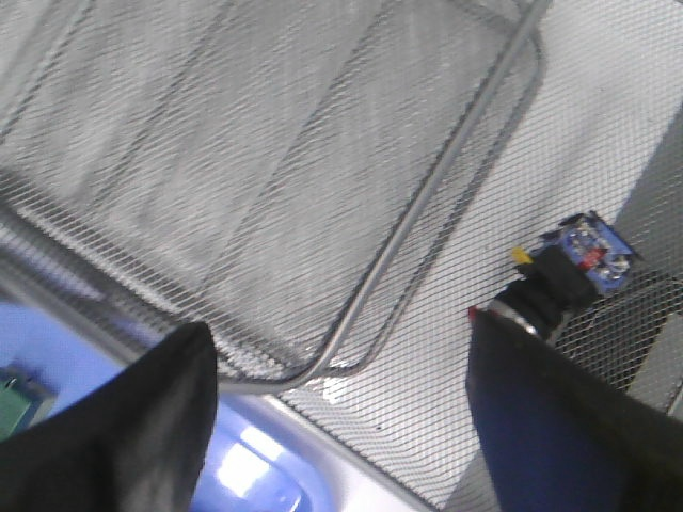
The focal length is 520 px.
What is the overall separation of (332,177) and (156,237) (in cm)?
12.9

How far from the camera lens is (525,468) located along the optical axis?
0.291 feet

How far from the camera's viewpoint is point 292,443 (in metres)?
0.339

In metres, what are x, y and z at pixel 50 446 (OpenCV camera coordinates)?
(-0.035, 0.026, 0.063)

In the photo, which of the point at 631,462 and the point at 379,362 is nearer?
the point at 631,462

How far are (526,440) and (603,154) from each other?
315mm

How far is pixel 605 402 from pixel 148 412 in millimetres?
66

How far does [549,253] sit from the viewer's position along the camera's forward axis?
24.3cm

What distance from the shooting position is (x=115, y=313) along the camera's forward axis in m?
0.201

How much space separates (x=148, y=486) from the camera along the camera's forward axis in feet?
0.259

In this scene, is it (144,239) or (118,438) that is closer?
(118,438)

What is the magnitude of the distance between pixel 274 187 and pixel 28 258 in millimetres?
184

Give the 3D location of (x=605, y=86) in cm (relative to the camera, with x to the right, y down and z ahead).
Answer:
(17.9, -9.9, 35.9)

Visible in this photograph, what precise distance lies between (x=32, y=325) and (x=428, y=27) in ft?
1.159

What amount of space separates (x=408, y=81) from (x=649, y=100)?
0.531ft

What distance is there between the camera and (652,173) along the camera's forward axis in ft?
1.154

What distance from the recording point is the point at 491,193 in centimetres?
35.9

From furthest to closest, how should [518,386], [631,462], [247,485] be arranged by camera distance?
[247,485]
[518,386]
[631,462]

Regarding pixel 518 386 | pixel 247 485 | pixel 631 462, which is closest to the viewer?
pixel 631 462

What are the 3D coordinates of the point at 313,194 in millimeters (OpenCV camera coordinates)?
(-21, -27, 367)

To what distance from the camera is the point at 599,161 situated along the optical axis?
35.4 centimetres

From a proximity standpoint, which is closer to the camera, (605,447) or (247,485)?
(605,447)

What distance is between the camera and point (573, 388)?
0.258 feet
